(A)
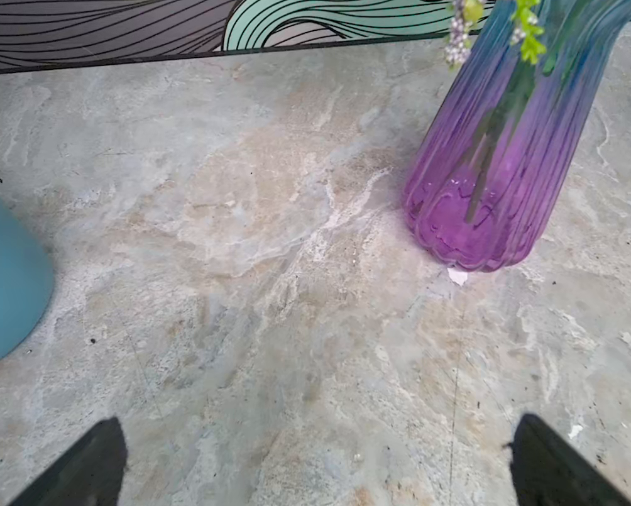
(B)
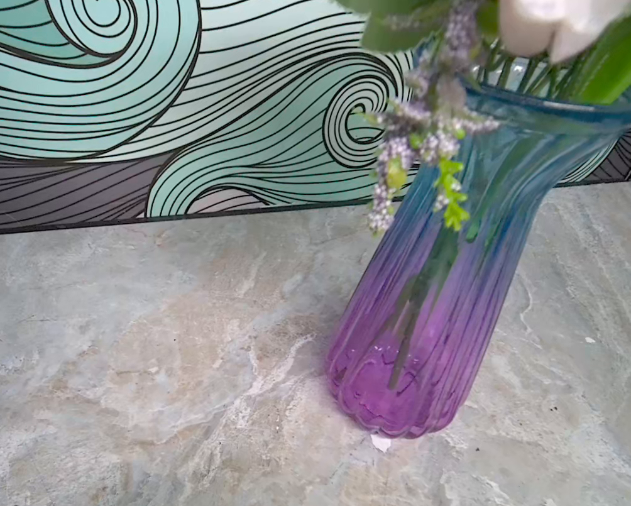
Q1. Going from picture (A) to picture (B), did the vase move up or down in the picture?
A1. down

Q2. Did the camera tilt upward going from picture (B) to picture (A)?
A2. no

